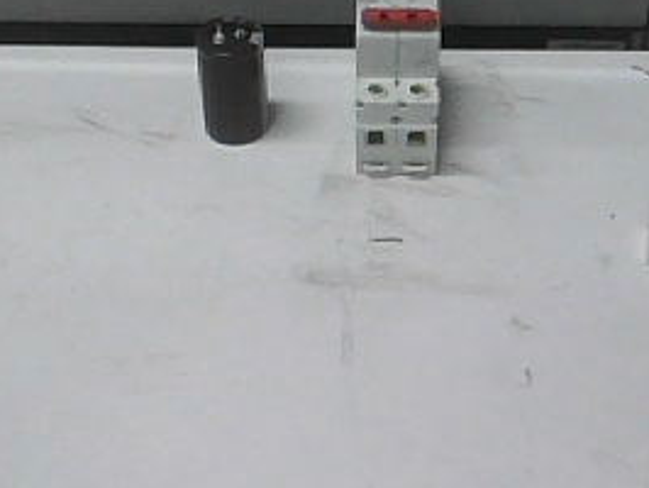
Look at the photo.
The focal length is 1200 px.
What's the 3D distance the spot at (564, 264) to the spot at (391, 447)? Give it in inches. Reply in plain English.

About 4.5 inches.

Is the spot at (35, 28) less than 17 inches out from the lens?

No

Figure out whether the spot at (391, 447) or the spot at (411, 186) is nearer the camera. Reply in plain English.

The spot at (391, 447), by the look of it.

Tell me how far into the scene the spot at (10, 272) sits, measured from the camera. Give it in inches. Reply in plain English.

Close to 19.3 inches.

